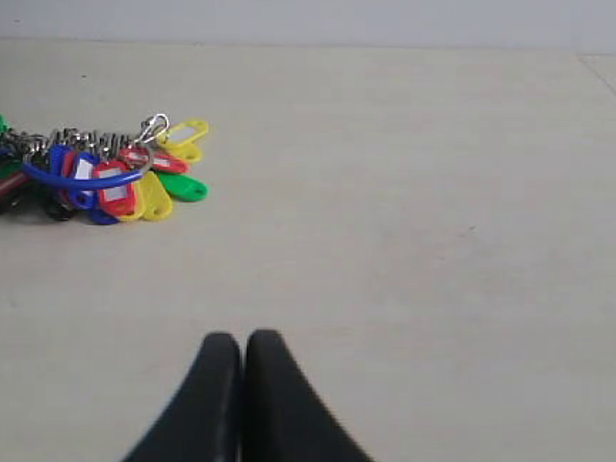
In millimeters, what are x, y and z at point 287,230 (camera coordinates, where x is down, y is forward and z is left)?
(0, 436, 13)

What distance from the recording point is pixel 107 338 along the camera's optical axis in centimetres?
35.2

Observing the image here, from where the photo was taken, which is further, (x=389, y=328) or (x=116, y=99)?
(x=116, y=99)

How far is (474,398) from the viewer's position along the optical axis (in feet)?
1.135

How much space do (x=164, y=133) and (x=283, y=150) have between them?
8.7cm

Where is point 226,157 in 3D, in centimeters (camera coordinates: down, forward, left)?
(-5.2, 49.6, 5.8)

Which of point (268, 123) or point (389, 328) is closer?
point (389, 328)

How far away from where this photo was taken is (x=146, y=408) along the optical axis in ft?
1.056

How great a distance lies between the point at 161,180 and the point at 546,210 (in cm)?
25.4

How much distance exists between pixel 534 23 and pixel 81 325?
51.6 centimetres

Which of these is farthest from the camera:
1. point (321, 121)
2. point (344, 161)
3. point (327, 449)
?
point (321, 121)

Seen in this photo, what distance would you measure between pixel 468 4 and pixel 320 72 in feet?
0.509

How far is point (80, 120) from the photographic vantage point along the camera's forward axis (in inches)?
20.47

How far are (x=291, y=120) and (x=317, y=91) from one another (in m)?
0.055

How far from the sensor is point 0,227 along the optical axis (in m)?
0.413

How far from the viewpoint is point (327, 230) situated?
44.0cm

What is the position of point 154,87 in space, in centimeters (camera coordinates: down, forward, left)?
(-11.9, 57.2, 12.7)

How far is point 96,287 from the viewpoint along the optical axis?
14.95 inches

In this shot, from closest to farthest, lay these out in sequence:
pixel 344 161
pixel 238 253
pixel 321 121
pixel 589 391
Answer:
pixel 589 391 → pixel 238 253 → pixel 344 161 → pixel 321 121

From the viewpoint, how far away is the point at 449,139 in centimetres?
54.4

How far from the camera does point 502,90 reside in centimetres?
61.9

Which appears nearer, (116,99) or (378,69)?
(116,99)

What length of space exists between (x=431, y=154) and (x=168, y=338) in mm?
256
